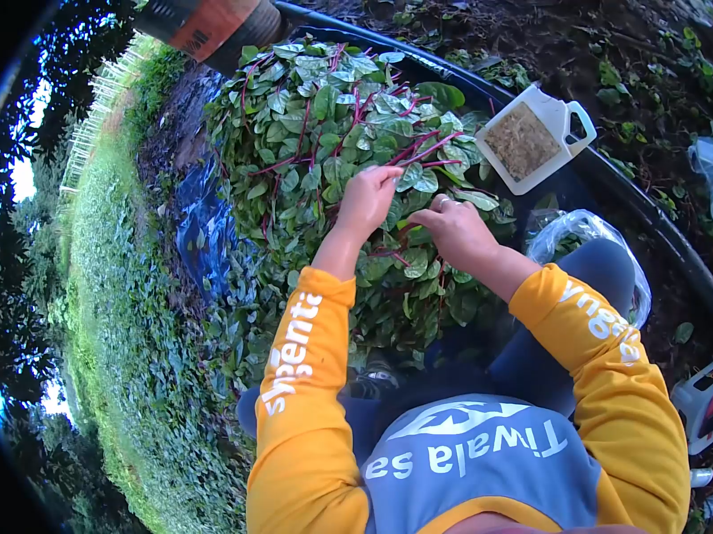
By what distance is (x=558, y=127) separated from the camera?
1.417 feet

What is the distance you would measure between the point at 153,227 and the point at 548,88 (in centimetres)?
214.5

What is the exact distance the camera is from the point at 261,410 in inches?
11.00

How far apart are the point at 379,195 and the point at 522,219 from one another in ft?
1.554

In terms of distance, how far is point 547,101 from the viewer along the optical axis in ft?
1.386

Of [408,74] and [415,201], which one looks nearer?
[415,201]

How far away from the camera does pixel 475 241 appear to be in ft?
1.071

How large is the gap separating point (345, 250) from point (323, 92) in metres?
0.429

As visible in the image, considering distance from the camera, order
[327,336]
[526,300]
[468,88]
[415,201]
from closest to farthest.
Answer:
[526,300]
[327,336]
[415,201]
[468,88]

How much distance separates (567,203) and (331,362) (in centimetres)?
68.0

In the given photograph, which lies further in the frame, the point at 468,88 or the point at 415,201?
the point at 468,88

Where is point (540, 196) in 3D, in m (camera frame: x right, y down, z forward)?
(0.485, -0.191, 0.591)

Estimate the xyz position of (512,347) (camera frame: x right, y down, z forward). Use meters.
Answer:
(0.271, 0.145, 0.411)

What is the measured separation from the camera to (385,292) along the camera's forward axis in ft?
2.187

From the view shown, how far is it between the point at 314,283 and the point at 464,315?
483 millimetres

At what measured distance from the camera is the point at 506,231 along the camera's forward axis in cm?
63.6

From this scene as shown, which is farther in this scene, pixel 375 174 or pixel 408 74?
pixel 408 74

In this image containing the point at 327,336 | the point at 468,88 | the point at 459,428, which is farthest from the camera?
the point at 468,88

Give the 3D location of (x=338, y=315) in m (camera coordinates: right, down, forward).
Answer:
(-0.024, 0.062, 0.348)

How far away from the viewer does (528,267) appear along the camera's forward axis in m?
0.291

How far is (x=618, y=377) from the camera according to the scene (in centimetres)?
16.0

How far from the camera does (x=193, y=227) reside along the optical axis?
130.4cm

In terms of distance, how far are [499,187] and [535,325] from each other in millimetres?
482
